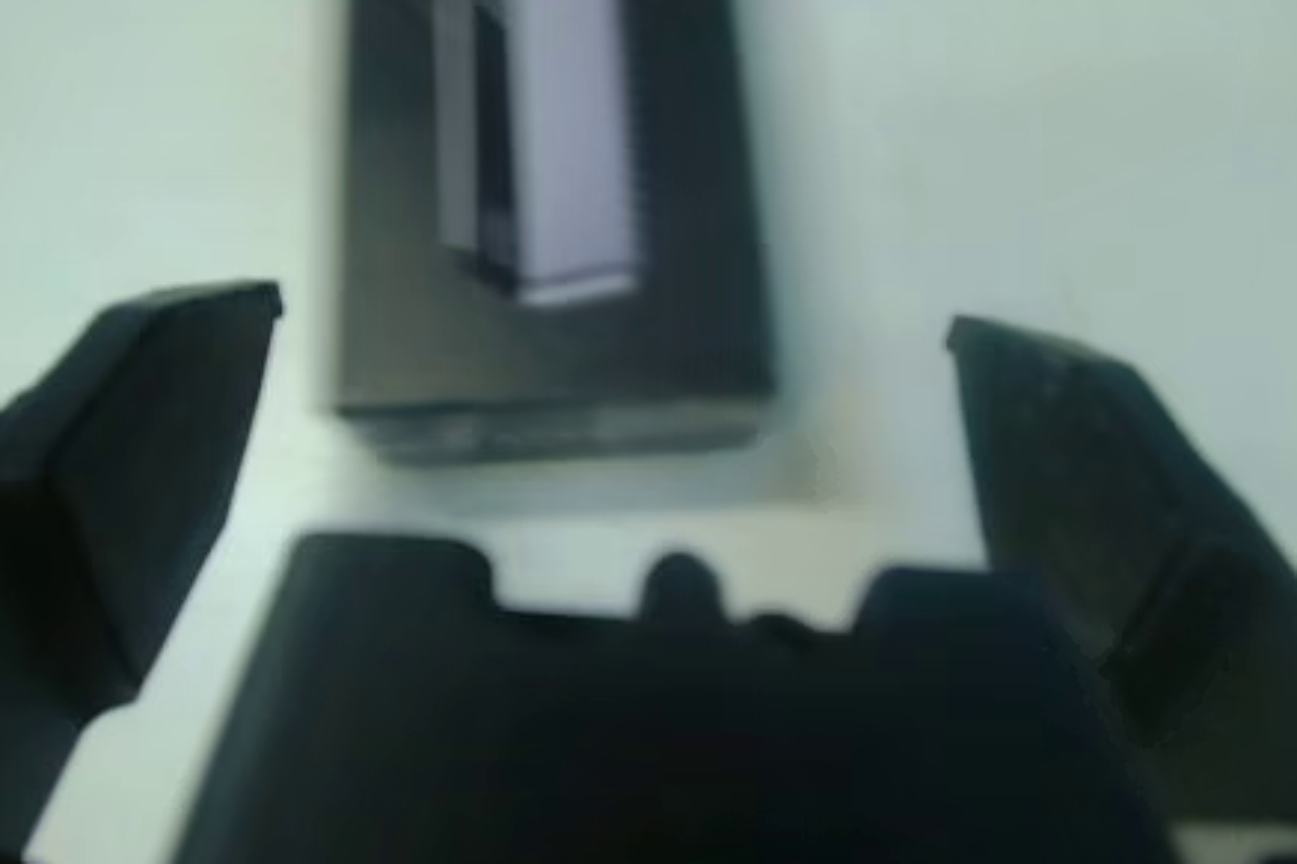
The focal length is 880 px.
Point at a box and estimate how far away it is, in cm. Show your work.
Position in the image: (553, 244)
Opposite edges: (350, 101), (738, 80)
Apparent size = √((738 - 350)² + (101 - 80)²) = 389 px
Actual size ≈ 5.8 cm
Depth = focal length · actual size / apparent size = 880 · 5.8 / 389 = 13.1 cm
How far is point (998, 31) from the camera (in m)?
0.157
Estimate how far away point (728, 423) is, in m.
0.125
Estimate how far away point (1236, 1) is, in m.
0.156
